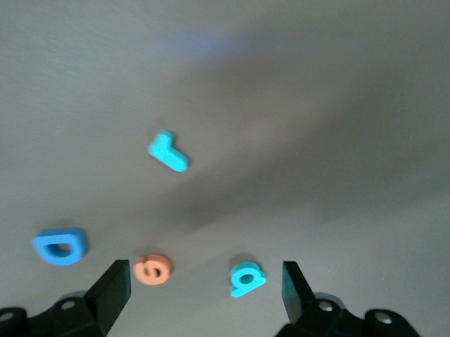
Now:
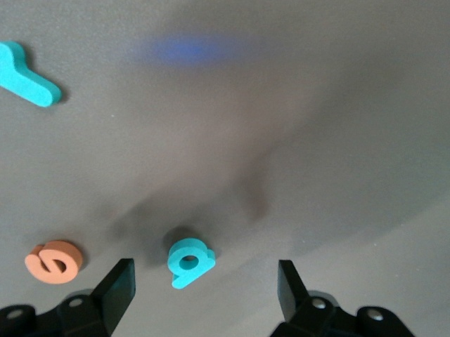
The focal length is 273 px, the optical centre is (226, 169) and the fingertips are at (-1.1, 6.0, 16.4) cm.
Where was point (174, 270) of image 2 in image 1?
[234, 284]
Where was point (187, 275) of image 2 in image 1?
[243, 288]
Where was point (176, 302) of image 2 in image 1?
[233, 307]
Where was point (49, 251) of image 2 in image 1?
[153, 262]
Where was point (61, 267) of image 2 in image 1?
[157, 273]
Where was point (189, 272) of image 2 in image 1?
[246, 285]
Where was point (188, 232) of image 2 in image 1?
[247, 256]
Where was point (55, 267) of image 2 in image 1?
[153, 273]
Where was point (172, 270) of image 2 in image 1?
[233, 283]
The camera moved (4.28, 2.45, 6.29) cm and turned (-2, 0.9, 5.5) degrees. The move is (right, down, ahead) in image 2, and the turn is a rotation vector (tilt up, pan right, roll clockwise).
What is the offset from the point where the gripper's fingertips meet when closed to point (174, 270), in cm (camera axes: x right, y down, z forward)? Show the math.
Same point in image 1: (234, 284)
Lens distortion: small
Corrected for the turn = (234, 284) rotated by (2, -0.9, -5.5) degrees = (240, 272)
Shift in x = 240 - 174 = 66 px
Pixels from centre = 240 - 226 = 14 px
Depth = (focal length · move right - pixels from centre · move ahead) / shift = (273 · 4.28 - 14 · 6.29) / 66 = (1168.44 - 88.06) / 66 = 1080.38 / 66 = 16.4 cm
Right of the camera = (x - centre x) · depth / focal length = (174 - 226) · 16.4 / 273 = -3.1 cm
Down from the camera = (y - centre y) · depth / focal length = (270 - 169) · 16.4 / 273 = 6.1 cm
Offset = (right, down, depth) - fingertips = (-3.1, 6.1, 16.4) - (-1.1, 6.0, 16.4) = (-2.0, 0.1, 0.0) cm
Would closing now pinch that exact spot? maybe
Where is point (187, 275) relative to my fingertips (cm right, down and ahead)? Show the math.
Same point in image 1: (243, 288)
Lens distortion: small
Corrected for the turn = (243, 288) rotated by (2, -0.9, -5.5) degrees = (249, 275)
Shift in x = 249 - 187 = 62 px
Pixels from centre = 249 - 226 = 23 px
Depth = (focal length · move right - pixels from centre · move ahead) / shift = (273 · 4.28 - 23 · 6.29) / 62 = (1168.44 - 144.67) / 62 = 1023.77 / 62 = 16.5 cm
Right of the camera = (x - centre x) · depth / focal length = (187 - 226) · 16.5 / 273 = -2.4 cm
Down from the camera = (y - centre y) · depth / focal length = (275 - 169) · 16.5 / 273 = 6.4 cm
Offset = (right, down, depth) - fingertips = (-2.4, 6.4, 16.5) - (-1.1, 6.0, 16.4) = (-1.3, 0.4, 0.1) cm
Would closing now pinch that exact spot? yes
